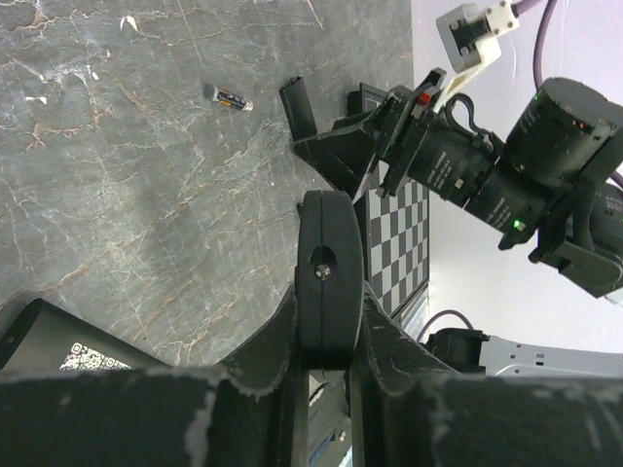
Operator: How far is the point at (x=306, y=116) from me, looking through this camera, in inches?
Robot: About 15.8in
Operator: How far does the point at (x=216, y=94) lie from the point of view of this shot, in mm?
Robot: About 288mm
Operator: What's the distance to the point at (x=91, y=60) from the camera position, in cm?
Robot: About 22.1cm
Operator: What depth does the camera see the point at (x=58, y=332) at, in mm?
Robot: About 196mm
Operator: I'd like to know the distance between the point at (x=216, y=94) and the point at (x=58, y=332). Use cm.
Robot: About 17.4cm
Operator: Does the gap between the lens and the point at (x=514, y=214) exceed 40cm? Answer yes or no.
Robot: No
